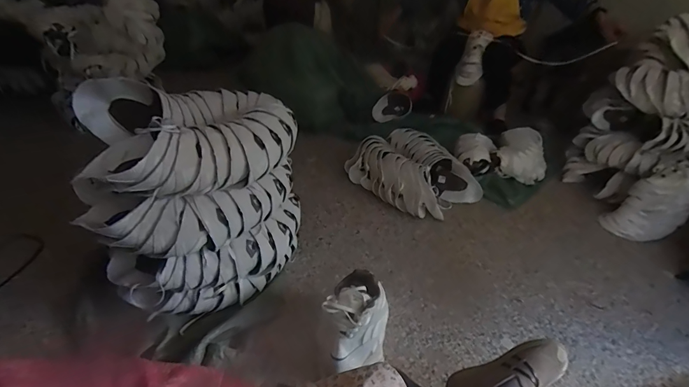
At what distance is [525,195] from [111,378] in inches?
58.80

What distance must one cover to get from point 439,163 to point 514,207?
0.330m

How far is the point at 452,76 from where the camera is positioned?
5.859 ft

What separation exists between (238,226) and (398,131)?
0.956 meters

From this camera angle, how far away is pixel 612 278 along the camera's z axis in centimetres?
114.2

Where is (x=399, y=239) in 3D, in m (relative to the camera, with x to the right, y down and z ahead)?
(0.186, 0.156, 1.214)

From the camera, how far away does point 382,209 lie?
1323mm

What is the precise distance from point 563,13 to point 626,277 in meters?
1.398

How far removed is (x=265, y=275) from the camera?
93.7 cm

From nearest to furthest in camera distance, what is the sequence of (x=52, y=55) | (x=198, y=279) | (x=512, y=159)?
(x=198, y=279) < (x=512, y=159) < (x=52, y=55)

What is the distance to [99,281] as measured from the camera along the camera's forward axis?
3.624ft

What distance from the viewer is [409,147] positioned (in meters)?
1.483

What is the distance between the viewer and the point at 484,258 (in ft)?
3.837

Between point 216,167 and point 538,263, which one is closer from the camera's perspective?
point 216,167

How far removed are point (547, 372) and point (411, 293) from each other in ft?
1.321

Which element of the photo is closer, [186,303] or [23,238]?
[186,303]

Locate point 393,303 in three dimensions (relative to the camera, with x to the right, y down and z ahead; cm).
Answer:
(13.7, 30.9, 101.1)

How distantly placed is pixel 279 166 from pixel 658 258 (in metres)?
1.338

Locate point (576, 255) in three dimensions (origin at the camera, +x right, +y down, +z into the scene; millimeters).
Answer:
(776, 208, 1202)

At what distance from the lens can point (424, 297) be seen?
40.51 inches

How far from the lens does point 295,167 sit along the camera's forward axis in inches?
59.52

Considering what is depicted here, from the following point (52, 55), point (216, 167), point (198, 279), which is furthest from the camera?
point (52, 55)

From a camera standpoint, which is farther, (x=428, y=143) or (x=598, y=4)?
(x=598, y=4)
